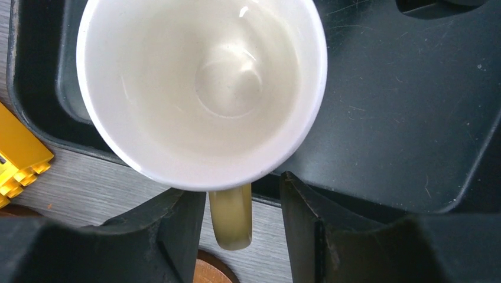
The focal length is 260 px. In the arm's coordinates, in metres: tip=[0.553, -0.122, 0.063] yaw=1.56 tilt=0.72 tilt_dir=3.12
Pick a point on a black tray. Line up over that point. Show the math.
Black tray: pixel (397, 153)
Where the gripper would land: (242, 175)
Error right in the picture ≈ 0.114 m
Error up in the picture ≈ 0.005 m
Picture right, in the arm's axes = (cos(yaw), sin(yaw)) = (cos(1.56), sin(1.56)) = (0.011, 1.000)
Picture up, in the arm's axes = (-sin(yaw), cos(yaw)) = (-1.000, 0.011)
Move = error right × picture right + error up × picture up = 0.114 × (0.011, 1.000) + 0.005 × (-1.000, 0.011) = (-0.004, 0.114) m
Target = tip + move = (0.553, -0.122) + (-0.004, 0.114) = (0.549, -0.008) m
Length of the move = √((-0.004)² + 0.114²) = 0.114 m
Lined up before the move (within 0.02 m)? 0.114 ≥ 0.02, so no
